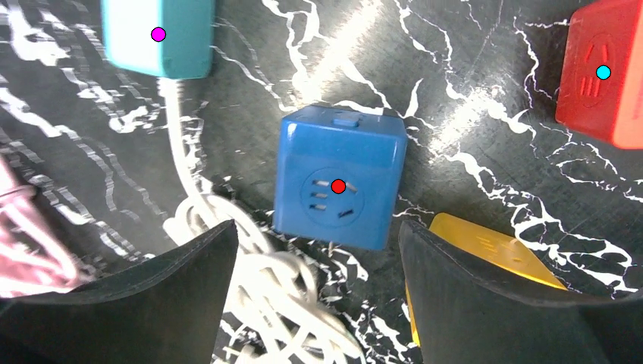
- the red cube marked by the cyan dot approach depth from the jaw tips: 1.7 inches
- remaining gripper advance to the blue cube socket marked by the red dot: 0.8 inches
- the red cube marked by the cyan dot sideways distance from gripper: right 4.8 inches
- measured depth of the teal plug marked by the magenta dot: 6.3 inches
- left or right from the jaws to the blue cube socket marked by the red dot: right
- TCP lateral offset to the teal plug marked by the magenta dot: left 3.0 inches
